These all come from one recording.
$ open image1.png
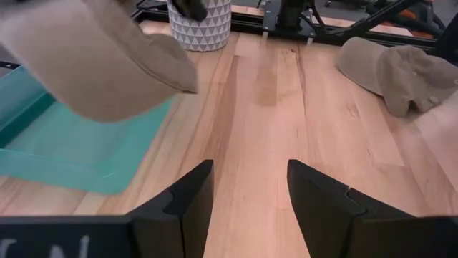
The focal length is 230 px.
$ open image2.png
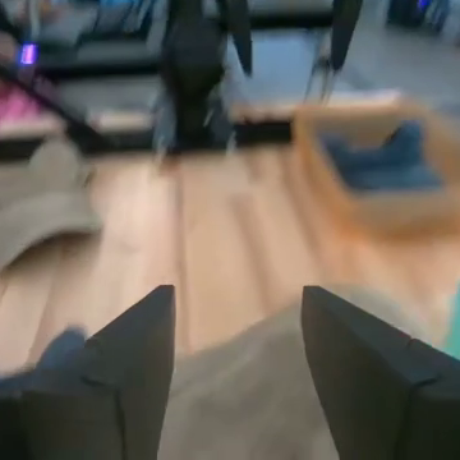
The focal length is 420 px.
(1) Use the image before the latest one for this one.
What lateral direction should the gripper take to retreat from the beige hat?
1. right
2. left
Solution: 2.
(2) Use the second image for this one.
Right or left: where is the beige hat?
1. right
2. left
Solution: 2.
